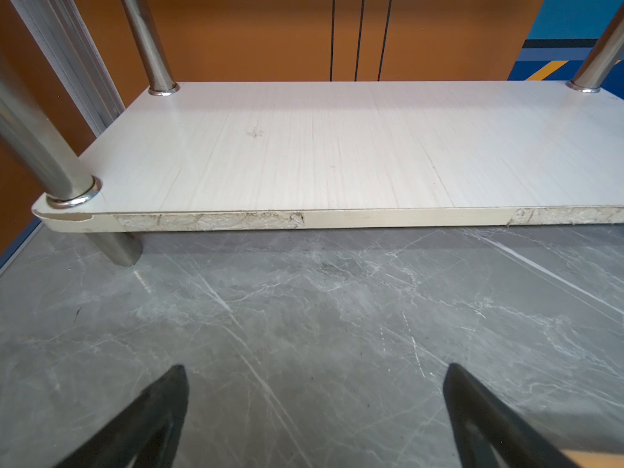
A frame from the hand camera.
[request] Is it the spot at (452, 243) or the spot at (117, 169) that's closer to the camera?
[A] the spot at (117, 169)
[B] the spot at (452, 243)
[reply] A
[request] Can you measure the spot at (391, 114) to the spot at (159, 316)?
[A] 24.9 centimeters
[B] 53.7 centimeters
[C] 36.6 centimeters
[D] 78.9 centimeters
[reply] A
[request] Depth order question: does the spot at (391, 114) come after the spot at (65, 369) going away from the camera?
[A] No
[B] Yes
[reply] B
[request] What depth would a depth sensor at the camera report for the spot at (159, 316)?
[A] 19.1 centimeters
[B] 28.4 centimeters
[reply] A
